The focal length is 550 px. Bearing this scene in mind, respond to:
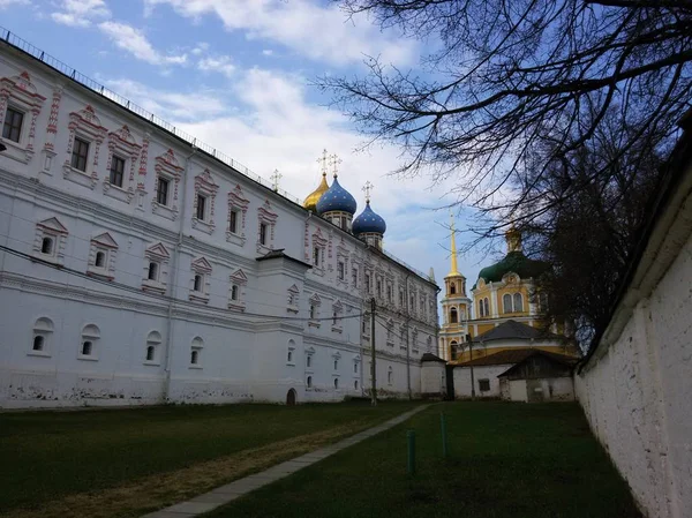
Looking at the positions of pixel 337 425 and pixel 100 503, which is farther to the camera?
pixel 337 425

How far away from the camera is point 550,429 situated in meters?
16.0

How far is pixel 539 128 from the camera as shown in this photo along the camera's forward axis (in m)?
5.58

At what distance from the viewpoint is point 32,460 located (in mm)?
9141

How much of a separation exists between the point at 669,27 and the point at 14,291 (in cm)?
2018

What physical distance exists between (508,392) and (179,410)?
2533 centimetres

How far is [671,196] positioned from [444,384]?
51362 millimetres

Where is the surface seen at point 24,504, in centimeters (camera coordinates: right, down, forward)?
(-366, 280, 621)

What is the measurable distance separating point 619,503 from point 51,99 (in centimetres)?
2223

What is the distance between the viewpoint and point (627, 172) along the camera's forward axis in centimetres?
905

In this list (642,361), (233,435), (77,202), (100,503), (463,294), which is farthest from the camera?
(463,294)

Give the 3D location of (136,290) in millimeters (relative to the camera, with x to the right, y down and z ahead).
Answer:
(-8946, 1331, 23297)

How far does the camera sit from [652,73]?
18.4 ft

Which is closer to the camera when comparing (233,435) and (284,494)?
(284,494)

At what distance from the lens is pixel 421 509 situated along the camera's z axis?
6.20 m

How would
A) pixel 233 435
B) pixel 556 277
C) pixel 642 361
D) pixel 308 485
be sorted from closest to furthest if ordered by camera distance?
pixel 642 361, pixel 308 485, pixel 233 435, pixel 556 277

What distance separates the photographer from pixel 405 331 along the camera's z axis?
164 feet

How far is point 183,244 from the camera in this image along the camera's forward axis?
26172 millimetres

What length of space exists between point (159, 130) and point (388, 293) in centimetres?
2753

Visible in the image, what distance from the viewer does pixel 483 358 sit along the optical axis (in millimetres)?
46719

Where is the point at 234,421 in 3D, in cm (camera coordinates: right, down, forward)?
(-382, 557, 1869)

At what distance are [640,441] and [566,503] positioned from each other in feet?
4.87

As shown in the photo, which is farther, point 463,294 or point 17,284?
point 463,294
